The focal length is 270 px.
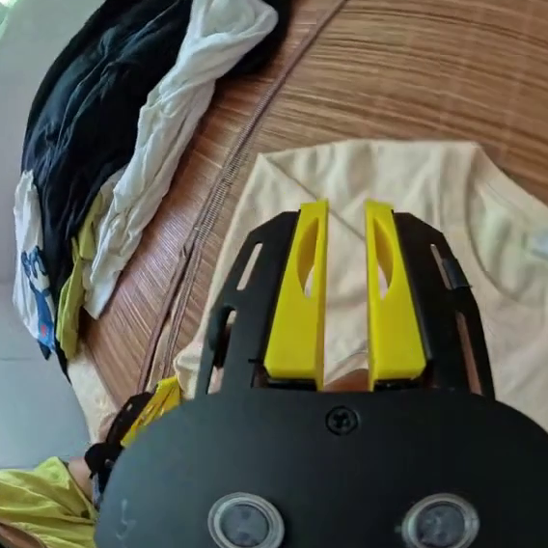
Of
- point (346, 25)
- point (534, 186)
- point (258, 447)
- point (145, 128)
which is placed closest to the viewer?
point (258, 447)

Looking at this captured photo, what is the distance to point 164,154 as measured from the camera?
0.389m

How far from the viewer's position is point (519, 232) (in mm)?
167

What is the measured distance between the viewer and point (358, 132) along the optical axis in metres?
0.254

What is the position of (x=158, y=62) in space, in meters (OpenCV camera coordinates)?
(-0.233, -0.348, 0.372)

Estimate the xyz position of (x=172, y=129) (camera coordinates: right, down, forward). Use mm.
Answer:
(-168, -207, 370)

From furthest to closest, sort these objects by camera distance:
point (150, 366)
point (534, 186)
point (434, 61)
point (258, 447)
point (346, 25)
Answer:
point (150, 366) → point (346, 25) → point (434, 61) → point (534, 186) → point (258, 447)

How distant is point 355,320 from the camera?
24.9cm

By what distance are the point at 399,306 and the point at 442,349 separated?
0.018 meters

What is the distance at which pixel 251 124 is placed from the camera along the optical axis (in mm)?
336

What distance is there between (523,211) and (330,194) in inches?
7.56

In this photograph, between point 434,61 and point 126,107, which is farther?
point 126,107

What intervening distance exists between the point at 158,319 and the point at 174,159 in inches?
9.80

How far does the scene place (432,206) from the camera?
20.8 cm

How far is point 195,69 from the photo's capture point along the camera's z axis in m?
0.321

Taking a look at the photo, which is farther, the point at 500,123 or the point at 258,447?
the point at 500,123

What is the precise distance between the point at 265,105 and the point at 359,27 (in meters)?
0.176

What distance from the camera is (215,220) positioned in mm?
359

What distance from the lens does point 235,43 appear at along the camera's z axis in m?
0.303

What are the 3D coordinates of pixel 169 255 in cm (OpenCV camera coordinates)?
(-16.3, -2.4, 41.5)

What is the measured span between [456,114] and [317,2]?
0.328m

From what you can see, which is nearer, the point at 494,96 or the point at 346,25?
the point at 494,96

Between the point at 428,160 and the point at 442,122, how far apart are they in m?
0.055
